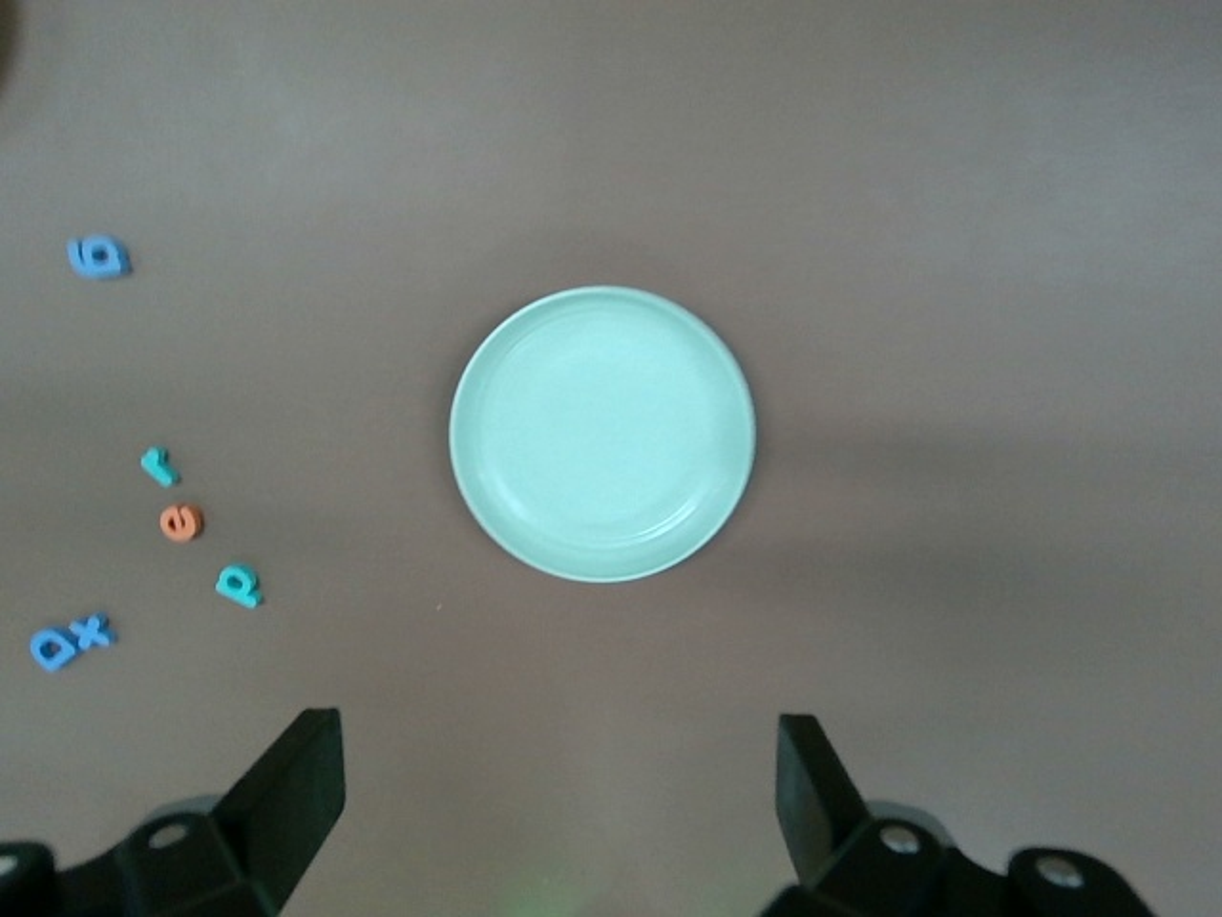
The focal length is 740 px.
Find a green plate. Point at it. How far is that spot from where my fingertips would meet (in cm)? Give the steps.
Where the fingertips would meet: at (567, 730), depth ≈ 16.4 cm
Green plate: at (604, 419), depth ≈ 50.2 cm
Forward = object depth − fingertip depth = 50.2 − 16.4 = 33.8 cm
Right of the fingertips ≈ 0.3 cm
Down from the fingertips ≈ -8.8 cm
Straight-line distance = √(forward² + right² + down²) = √(33.8² + 0.3² + (-8.8)²) = 34.9 cm
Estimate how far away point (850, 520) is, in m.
0.522
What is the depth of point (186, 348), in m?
0.501
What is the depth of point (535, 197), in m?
0.471
